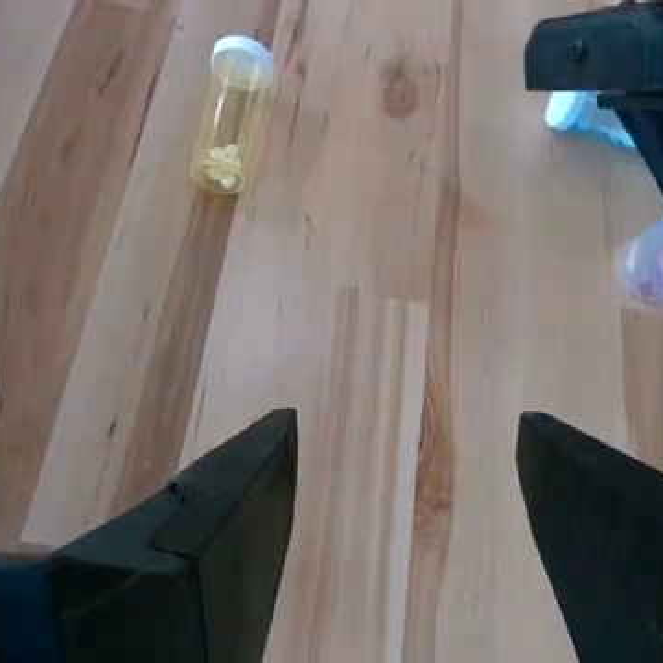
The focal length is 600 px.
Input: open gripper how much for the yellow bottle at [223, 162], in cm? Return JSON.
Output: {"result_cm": 2.5}
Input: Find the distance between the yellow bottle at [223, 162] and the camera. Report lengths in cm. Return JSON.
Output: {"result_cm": 24.8}
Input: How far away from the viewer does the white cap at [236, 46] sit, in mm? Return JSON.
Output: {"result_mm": 244}
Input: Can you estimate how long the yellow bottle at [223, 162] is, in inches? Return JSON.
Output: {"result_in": 2.6}
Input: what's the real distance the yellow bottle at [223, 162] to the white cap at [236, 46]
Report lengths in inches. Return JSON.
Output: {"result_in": 1.9}
